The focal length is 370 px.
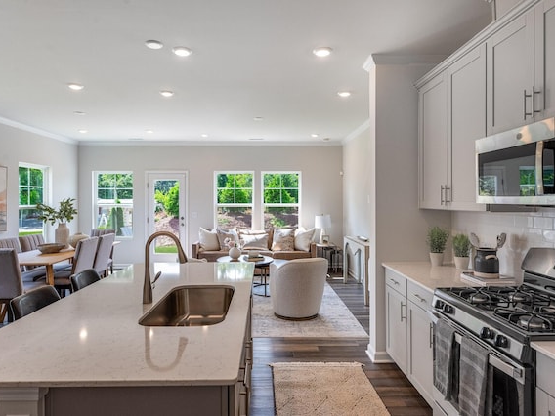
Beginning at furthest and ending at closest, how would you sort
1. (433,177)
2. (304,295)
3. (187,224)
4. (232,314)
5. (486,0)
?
(187,224)
(304,295)
(433,177)
(486,0)
(232,314)

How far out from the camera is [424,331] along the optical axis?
96.3 inches

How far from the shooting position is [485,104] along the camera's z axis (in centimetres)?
234

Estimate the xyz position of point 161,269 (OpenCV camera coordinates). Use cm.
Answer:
(-90, 48, 283)

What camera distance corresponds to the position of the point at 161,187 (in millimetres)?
7692

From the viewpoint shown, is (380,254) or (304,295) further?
(304,295)

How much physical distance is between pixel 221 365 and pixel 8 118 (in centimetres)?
602

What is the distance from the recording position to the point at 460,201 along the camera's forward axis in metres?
2.62

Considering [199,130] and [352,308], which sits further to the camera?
[199,130]

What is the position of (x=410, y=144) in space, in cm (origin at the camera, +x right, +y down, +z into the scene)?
(117, -56, 325)

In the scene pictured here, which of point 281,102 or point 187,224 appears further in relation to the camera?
point 187,224

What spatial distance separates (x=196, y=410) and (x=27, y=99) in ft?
15.5

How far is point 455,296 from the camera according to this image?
2013 mm

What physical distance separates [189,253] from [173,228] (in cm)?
63

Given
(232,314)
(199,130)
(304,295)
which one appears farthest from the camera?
(199,130)

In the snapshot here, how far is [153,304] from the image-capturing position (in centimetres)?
182

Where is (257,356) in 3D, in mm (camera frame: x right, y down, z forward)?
(-186, 1369, 3356)

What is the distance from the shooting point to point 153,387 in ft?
3.59

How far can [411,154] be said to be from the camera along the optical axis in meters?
3.25

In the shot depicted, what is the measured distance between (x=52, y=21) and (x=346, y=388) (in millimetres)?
3390

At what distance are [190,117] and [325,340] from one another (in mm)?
3638

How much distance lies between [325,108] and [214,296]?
137 inches

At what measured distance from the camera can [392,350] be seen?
3067mm
